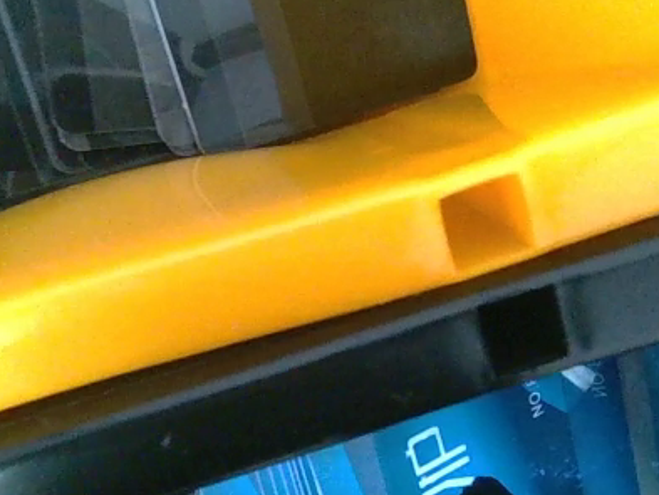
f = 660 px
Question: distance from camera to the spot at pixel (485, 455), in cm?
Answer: 14.8

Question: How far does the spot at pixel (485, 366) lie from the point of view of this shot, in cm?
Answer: 6.1

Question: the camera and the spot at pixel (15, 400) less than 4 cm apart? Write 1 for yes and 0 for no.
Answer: 0

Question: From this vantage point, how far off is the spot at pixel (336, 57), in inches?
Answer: 4.6

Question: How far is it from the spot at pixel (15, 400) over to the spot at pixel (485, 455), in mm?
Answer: 115

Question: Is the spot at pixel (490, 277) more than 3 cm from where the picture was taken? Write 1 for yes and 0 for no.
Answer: 1

